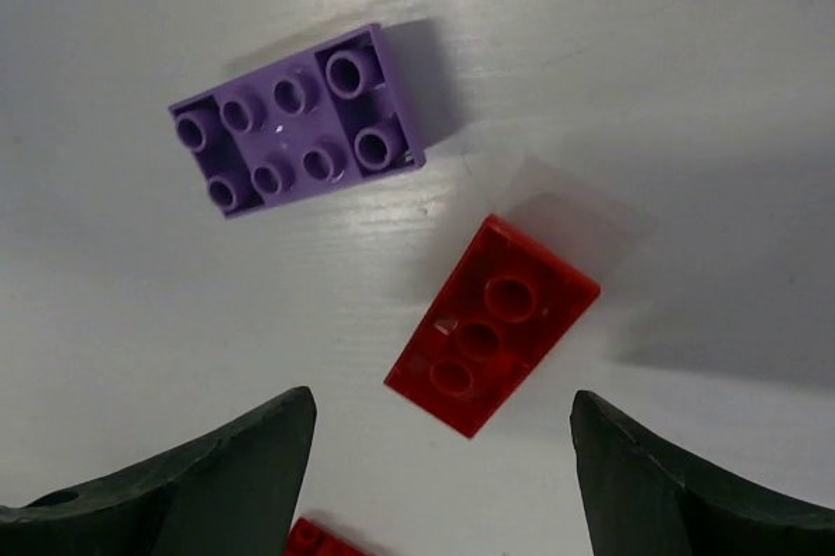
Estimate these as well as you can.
Input: If the red lego located at (491, 323) were pushed straight toward the purple lego located at (296, 118), which way would it move from the camera's view, left or right?
a: left
b: right
Output: a
Input: If this picture were rotated 180 degrees, would the purple lego located at (296, 118) end up to the left or right of the red lego located at (491, 323)?
a: right
b: left
Output: a
